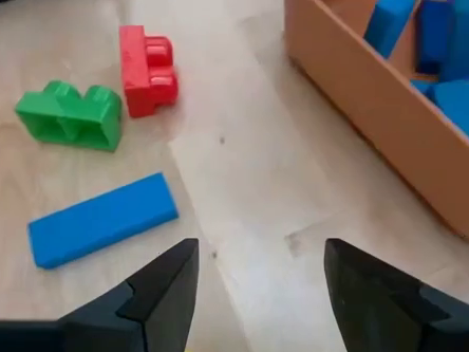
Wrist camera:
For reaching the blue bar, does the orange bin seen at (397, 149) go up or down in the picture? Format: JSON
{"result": "down"}
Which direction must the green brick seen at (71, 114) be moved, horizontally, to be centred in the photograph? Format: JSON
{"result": "right"}
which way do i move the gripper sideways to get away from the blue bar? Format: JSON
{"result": "right"}
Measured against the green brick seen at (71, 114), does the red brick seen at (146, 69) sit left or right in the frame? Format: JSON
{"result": "right"}
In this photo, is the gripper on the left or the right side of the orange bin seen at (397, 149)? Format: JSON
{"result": "left"}
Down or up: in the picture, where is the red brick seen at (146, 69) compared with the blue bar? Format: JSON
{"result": "up"}
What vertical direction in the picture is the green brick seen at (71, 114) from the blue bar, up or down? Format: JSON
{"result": "up"}
